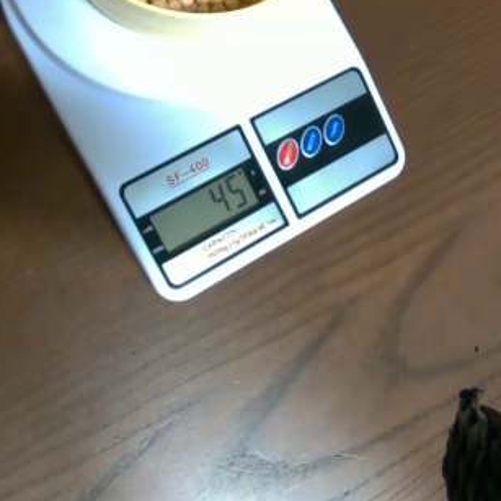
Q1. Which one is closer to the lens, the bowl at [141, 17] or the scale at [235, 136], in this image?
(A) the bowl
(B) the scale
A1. (A)

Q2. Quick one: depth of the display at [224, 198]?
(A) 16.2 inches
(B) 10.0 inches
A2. (B)

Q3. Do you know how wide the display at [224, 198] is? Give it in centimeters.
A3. 1.9 centimeters.

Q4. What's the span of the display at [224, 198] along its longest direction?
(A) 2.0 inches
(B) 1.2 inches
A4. (A)

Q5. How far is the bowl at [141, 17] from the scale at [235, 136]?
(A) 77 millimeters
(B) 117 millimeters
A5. (A)

